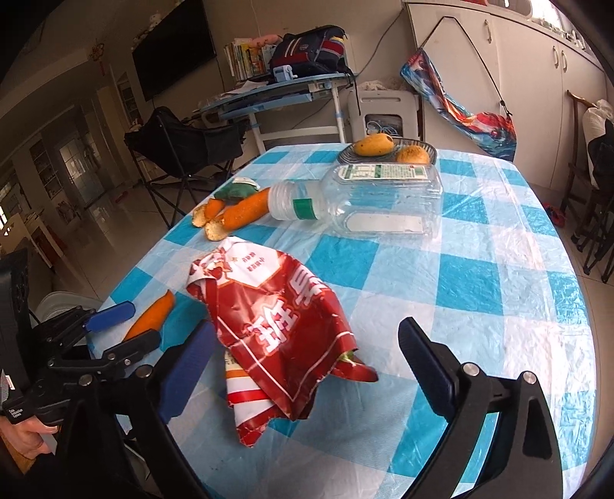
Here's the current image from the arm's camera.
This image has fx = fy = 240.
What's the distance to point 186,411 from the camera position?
4.6 in
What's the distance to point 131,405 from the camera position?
1.8 in
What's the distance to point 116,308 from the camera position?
6.7 in
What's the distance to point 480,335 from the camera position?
4.5 in
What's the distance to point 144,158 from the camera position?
74.9 in
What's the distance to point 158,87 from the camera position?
59.2 in
